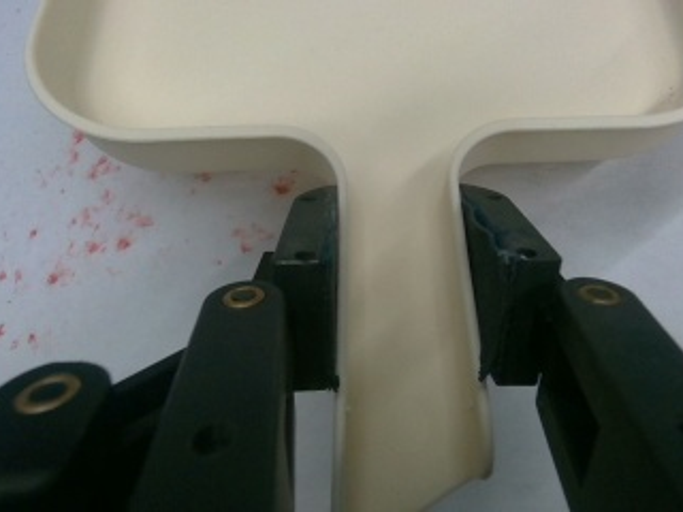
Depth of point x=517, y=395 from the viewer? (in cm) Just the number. 12.2
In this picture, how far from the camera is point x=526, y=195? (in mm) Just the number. 135
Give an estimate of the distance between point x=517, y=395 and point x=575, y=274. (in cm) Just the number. 3.9
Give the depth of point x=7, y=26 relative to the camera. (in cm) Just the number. 17.3
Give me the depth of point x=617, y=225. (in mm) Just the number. 131
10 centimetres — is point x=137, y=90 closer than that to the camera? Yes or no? no
